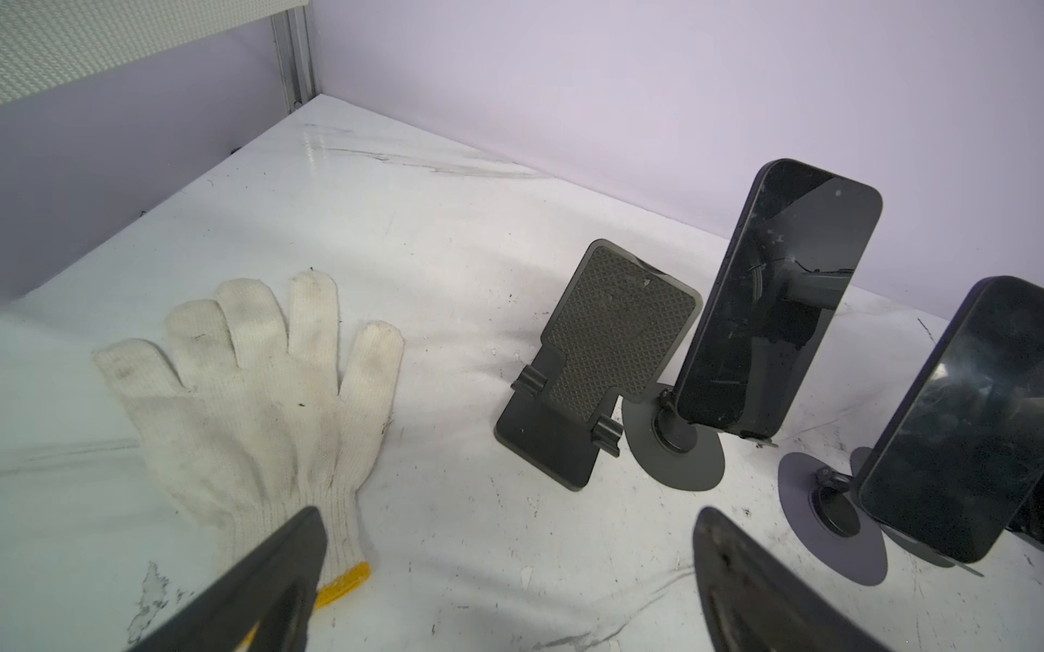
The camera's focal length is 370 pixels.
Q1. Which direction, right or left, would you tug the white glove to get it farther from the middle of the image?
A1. Left

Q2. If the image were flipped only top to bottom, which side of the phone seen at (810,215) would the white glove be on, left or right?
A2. Left

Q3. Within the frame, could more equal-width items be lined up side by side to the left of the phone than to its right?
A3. Yes

